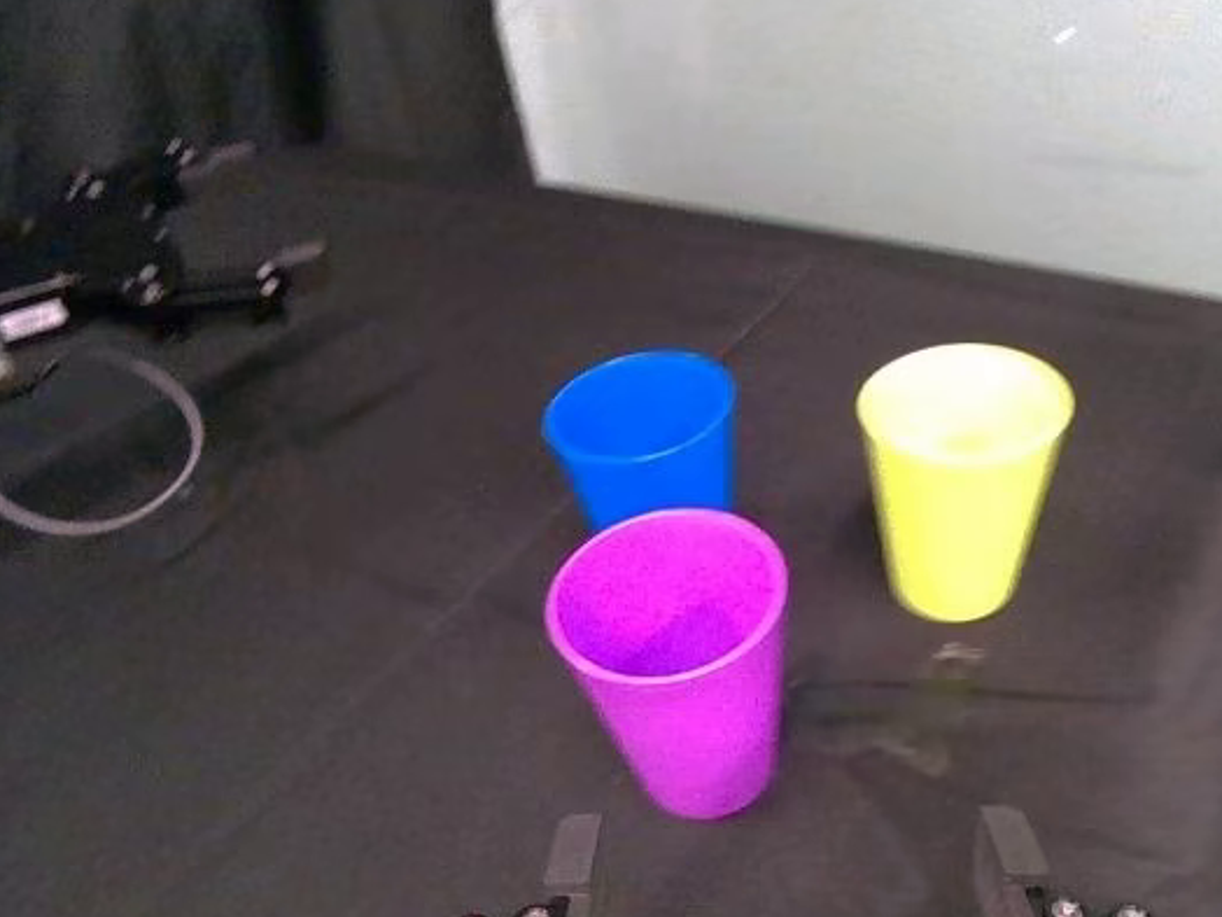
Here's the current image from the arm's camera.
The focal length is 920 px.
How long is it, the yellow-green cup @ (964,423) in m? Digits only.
0.094
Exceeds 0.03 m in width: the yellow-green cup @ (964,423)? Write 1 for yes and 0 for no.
1
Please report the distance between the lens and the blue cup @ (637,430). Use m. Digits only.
0.353
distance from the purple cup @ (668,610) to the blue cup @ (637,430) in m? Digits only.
0.094
